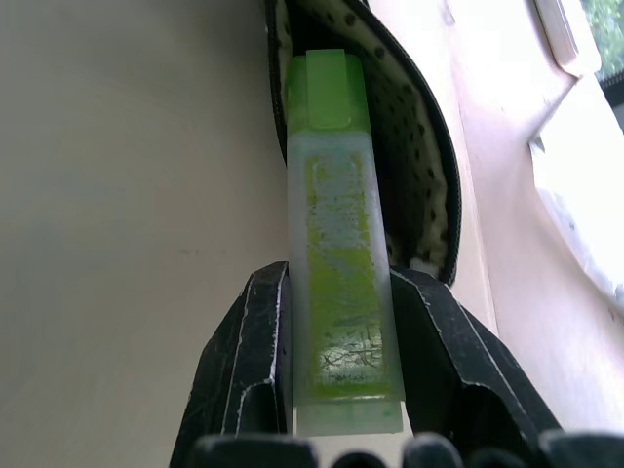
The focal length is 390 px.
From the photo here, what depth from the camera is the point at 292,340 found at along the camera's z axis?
0.267 ft

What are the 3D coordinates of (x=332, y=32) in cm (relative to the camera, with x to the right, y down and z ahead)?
(0.8, -6.2, 11.9)

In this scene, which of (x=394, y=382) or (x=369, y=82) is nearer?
(x=394, y=382)

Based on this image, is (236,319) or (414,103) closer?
(236,319)

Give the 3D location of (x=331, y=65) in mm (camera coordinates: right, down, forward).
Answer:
(7, -50, 114)

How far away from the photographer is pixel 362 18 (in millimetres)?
111

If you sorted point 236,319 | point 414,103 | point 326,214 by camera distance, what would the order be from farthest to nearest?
1. point 414,103
2. point 326,214
3. point 236,319

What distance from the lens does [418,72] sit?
12.9 cm

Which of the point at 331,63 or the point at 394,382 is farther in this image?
the point at 331,63

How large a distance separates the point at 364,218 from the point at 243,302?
0.119 feet

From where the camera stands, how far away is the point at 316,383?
0.08 m

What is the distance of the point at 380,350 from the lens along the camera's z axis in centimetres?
8.0

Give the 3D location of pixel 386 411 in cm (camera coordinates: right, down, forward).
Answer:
(1.6, 3.6, 7.7)

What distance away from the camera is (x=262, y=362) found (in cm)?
6.0

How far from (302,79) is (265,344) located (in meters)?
0.08

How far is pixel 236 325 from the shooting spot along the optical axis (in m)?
0.07

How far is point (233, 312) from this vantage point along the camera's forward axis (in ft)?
0.24

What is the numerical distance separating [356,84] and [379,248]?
0.05 meters

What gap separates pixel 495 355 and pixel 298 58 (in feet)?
0.32

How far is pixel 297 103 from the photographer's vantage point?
0.364 feet

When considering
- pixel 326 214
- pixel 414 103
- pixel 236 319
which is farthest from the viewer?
pixel 414 103
